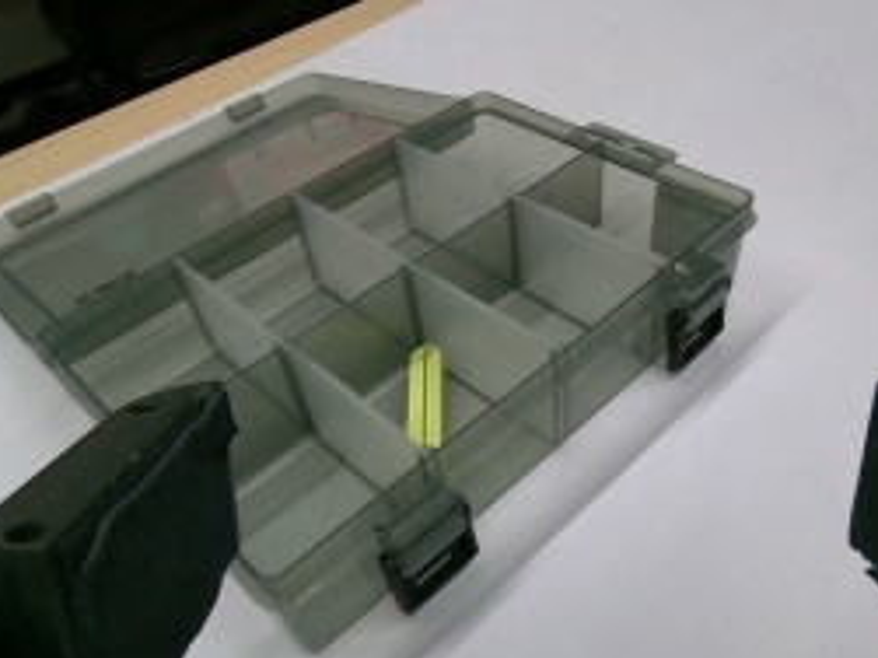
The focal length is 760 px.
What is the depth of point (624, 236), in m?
0.30
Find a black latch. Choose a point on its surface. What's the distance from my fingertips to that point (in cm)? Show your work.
Where the fingertips would meet: pixel (562, 463), depth: about 11.2 cm
Black latch: pixel (428, 540), depth: about 18.6 cm
Forward = object depth - fingertip depth = 18.6 - 11.2 = 7.4 cm
Right of the fingertips: about -2.6 cm
Down from the fingertips: about 2.3 cm
Distance = sqrt(forward^2 + right^2 + down^2) = sqrt(7.4^2 + (-2.6)^2 + 2.3^2) = 8.2 cm
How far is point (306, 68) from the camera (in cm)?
43.9
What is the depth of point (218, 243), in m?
0.26
